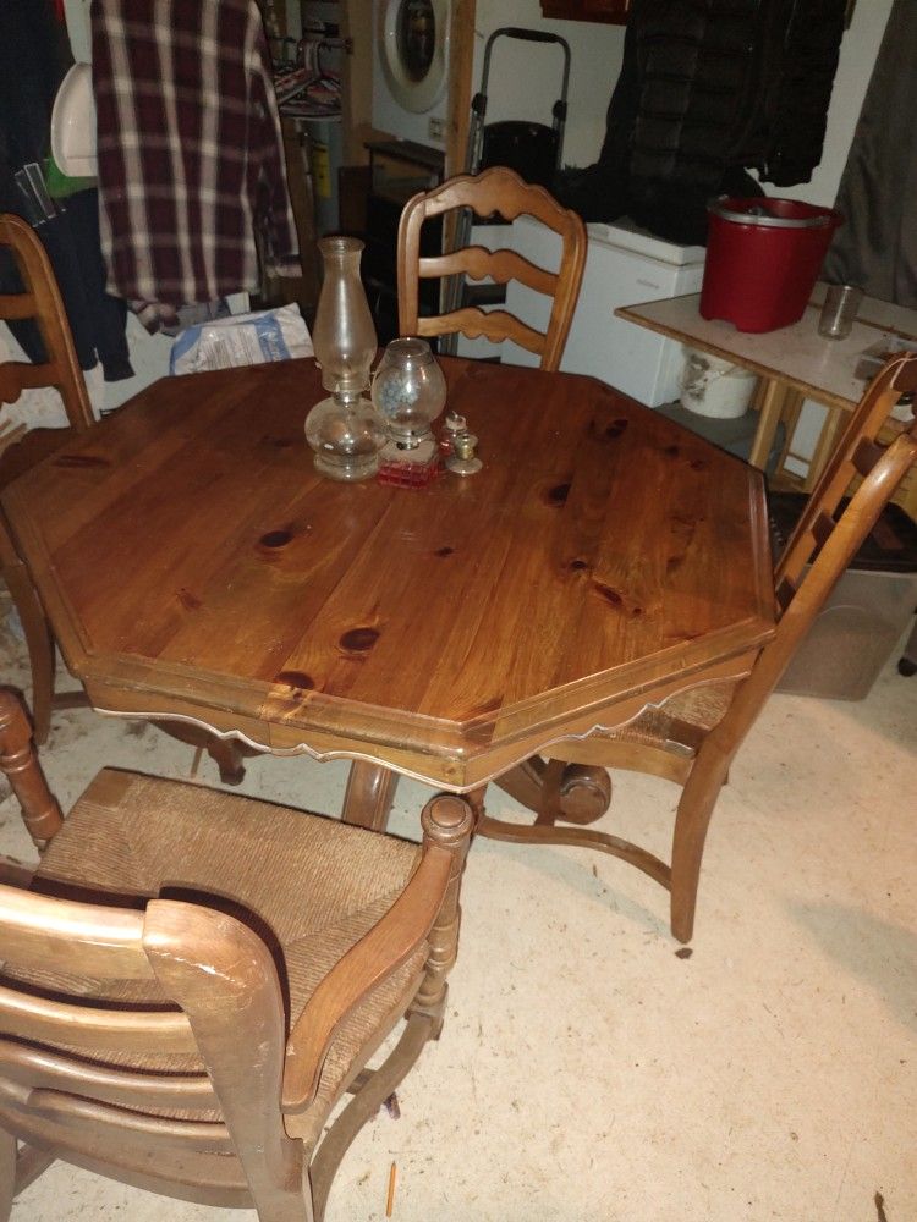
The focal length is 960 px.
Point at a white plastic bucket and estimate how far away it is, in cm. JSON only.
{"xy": [715, 386], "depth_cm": 336.4}
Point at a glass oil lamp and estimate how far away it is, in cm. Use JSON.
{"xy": [345, 370], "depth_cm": 190.0}
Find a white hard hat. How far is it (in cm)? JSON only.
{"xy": [75, 124], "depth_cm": 249.3}
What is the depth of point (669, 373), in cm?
335.8
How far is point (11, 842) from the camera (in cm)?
226.5
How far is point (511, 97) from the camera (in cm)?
384.3
